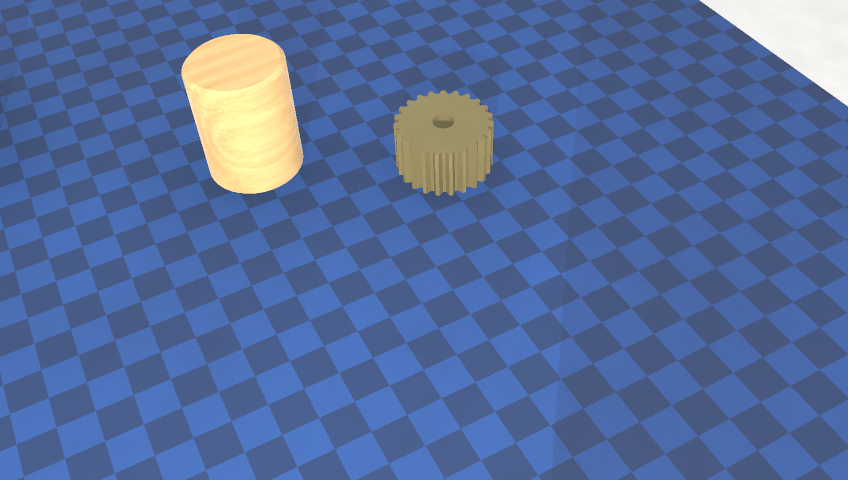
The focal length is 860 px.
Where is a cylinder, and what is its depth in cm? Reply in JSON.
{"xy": [244, 112], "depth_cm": 28.8}
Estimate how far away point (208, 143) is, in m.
0.30
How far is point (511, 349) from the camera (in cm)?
26.6
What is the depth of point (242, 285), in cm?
28.7
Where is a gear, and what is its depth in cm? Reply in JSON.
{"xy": [444, 142], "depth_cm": 30.3}
